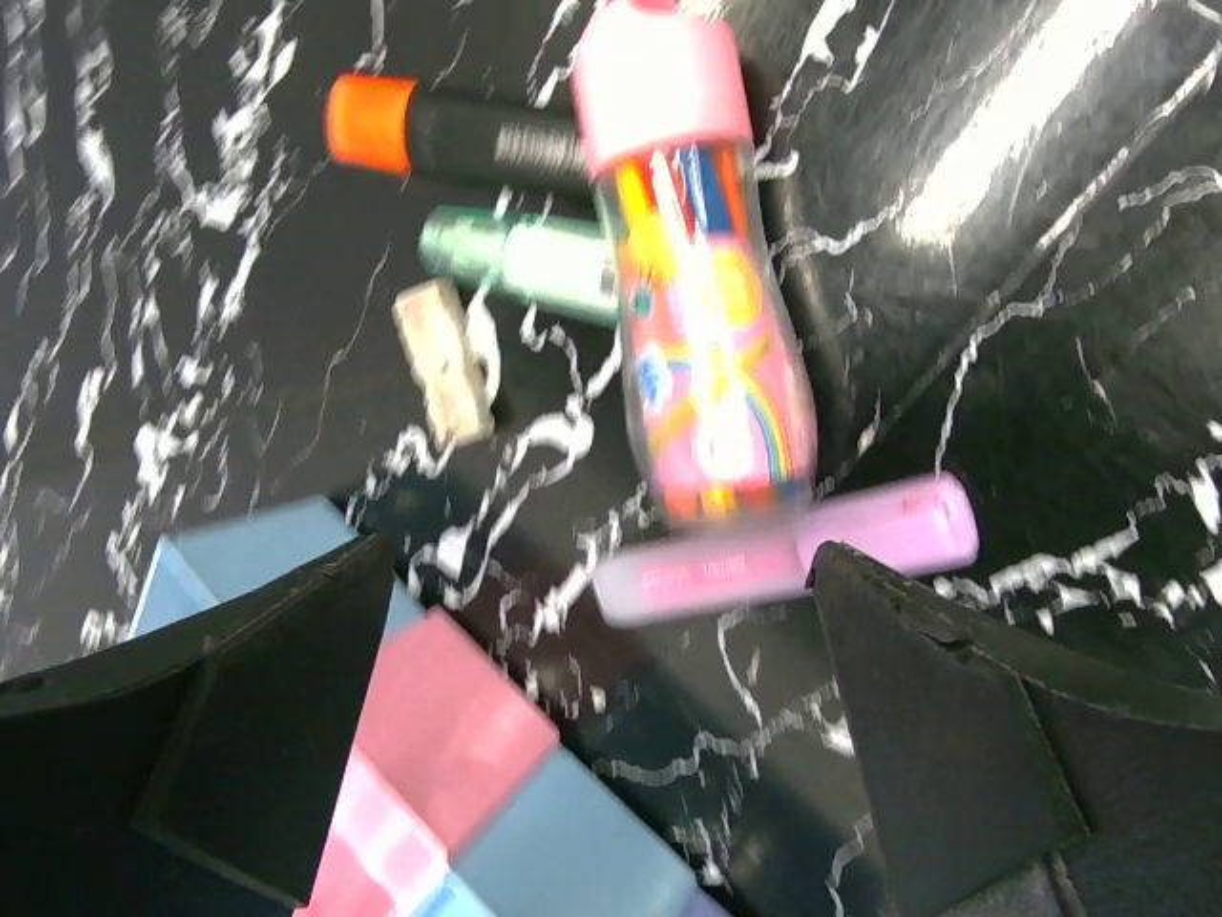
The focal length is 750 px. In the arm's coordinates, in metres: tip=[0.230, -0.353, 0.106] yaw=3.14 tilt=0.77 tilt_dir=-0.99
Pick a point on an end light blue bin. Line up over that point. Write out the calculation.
End light blue bin: pixel (566, 851)
Going straight down, the gripper lands at: (693, 503)
Error right in the image ≈ -0.046 m
Error up in the image ≈ -0.134 m
Image right, in the arm's axes = (cos(yaw), sin(yaw)) = (cos(3.14), sin(3.14)) = (-1.000, 0.002)
Image up, in the arm's axes = (-sin(yaw), cos(yaw)) = (-0.002, -1.000)
Move = error right × image right + error up × image up = -0.046 × (-1.000, 0.002) + (-0.134) × (-0.002, -1.000) = (0.046, 0.134) m
Target = tip + move = (0.230, -0.353) + (0.046, 0.134) = (0.276, -0.219) m
Distance to move = √(0.046² + 0.134²) = 0.142 m
Already lined up (within 0.02 m)? 0.142 ≥ 0.02, so no
